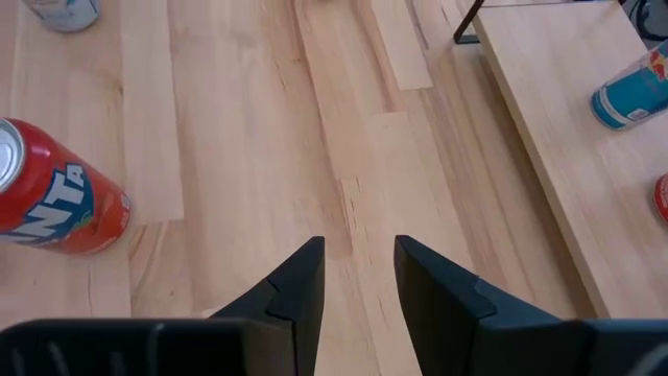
- Which way should the camera turn, right or left, for the red can at (64, 204) to still be visible after whatever is at the centre of the current view has left the frame? Format: JSON
- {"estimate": "left"}
- A robot reported the white can at (68, 16) as the more distant object compared with the red can at (64, 204). Was that report accurate? Format: JSON
- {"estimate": "yes"}
